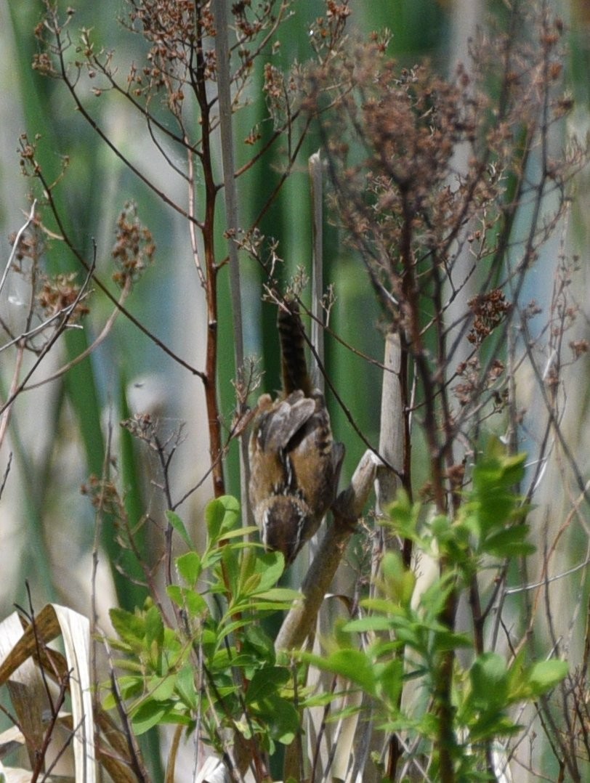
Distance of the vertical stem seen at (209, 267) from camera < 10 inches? No.
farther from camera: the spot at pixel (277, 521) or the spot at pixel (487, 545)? It would be the spot at pixel (277, 521).
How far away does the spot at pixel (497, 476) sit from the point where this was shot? It's about 14.8 inches away.
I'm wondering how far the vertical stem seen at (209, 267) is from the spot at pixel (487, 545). 8.1 inches
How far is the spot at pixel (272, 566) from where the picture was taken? Roughly 18.7 inches from the viewpoint.
